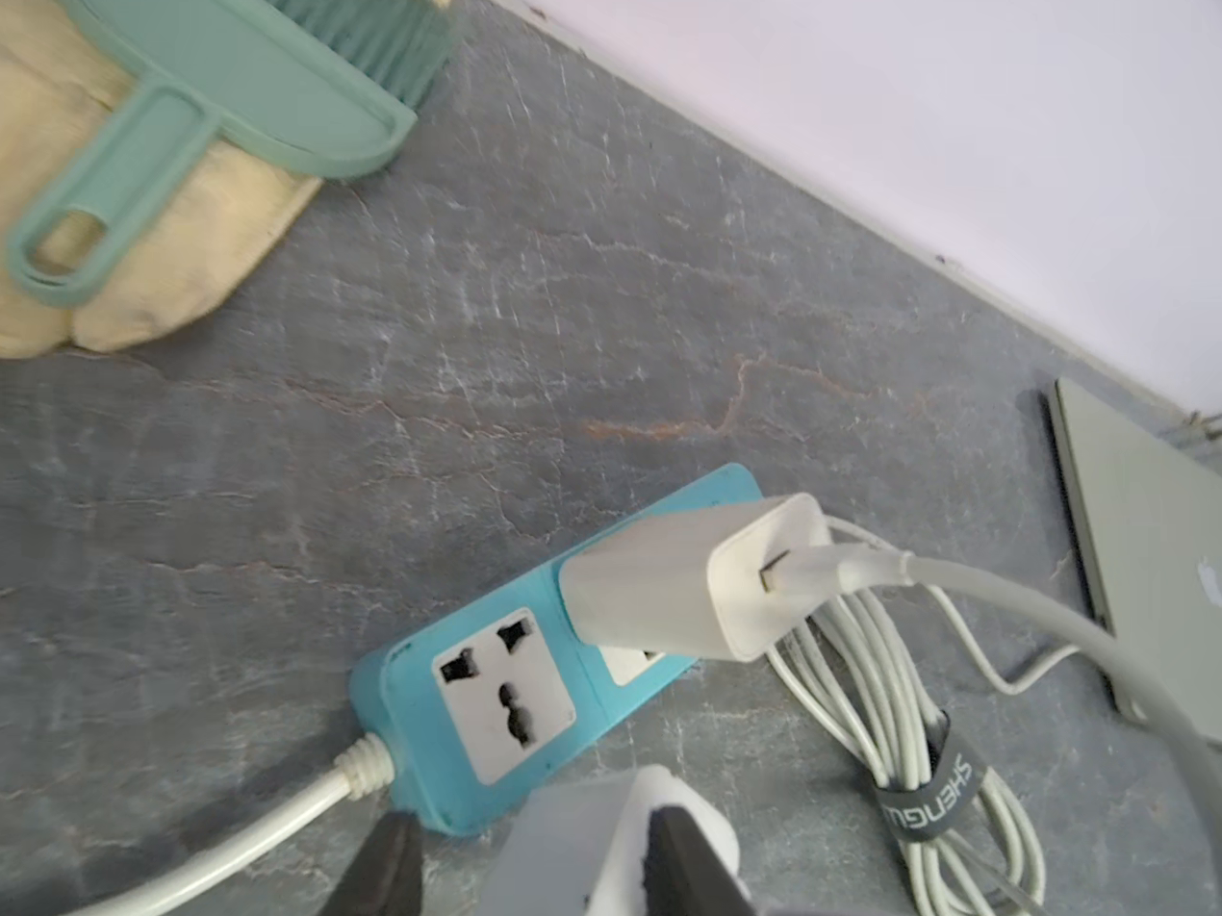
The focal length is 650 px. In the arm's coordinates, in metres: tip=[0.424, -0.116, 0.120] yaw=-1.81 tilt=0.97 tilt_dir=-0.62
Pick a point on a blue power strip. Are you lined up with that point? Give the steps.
Blue power strip: at (410, 709)
Spot straight below the gripper: (345, 813)
Offset right in the picture: about 0.007 m
Offset up in the picture: about 0.023 m
Picture right, in the arm's axes = (cos(yaw), sin(yaw)) = (cos(-1.81), sin(-1.81)) = (-0.237, -0.972)
Picture up, in the arm's axes = (-sin(yaw), cos(yaw)) = (0.972, -0.237)
Move = offset right * picture right + offset up * picture up = 0.007 * (-0.237, -0.972) + 0.023 * (0.972, -0.237) = (0.021, -0.012) m
New position = tip + move = (0.424, -0.116) + (0.021, -0.012) = (0.445, -0.128) m
Length of the move = sqrt(0.021^2 + (-0.012)^2) = 0.024 m
Lined up (within 0.02 m)? 0.024 >= 0.02, so no
